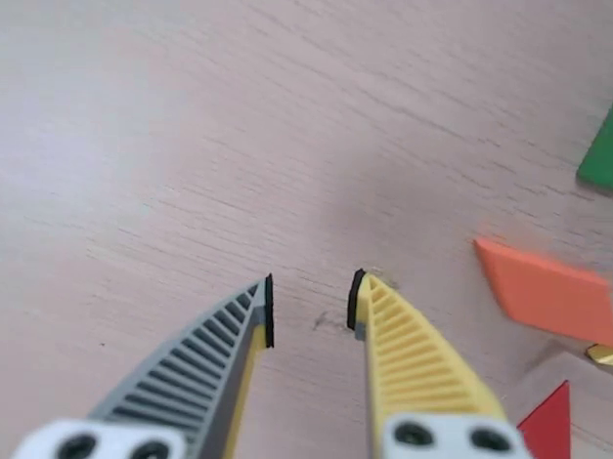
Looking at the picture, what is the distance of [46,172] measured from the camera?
0.133 m

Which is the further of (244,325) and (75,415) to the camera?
(75,415)

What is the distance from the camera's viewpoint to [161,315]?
156 millimetres

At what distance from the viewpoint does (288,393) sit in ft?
0.569

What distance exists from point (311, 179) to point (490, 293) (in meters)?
0.075

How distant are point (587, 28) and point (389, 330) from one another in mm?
97

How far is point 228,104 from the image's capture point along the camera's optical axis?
125 mm

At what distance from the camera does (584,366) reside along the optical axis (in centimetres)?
16.9

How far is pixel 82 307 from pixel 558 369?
17.5 cm

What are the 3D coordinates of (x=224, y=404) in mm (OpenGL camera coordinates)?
(-16, -34, -86)

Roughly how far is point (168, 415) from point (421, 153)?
97 millimetres

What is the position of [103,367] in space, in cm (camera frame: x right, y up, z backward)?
(-7.7, -5.2, -16.7)

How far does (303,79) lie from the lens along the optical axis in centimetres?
12.2

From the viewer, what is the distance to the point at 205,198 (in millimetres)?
137

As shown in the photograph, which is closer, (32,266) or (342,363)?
(32,266)

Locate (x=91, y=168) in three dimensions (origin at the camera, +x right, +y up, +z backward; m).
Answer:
(-0.065, 0.018, -0.132)

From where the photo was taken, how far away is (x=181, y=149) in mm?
130

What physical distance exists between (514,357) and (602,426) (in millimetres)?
57

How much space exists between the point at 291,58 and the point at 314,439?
14.9cm

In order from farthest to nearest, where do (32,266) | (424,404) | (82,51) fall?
(32,266) > (82,51) > (424,404)

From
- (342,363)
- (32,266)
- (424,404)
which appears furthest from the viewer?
(342,363)

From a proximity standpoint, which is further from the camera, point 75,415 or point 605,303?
point 75,415

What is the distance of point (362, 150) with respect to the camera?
0.431 feet
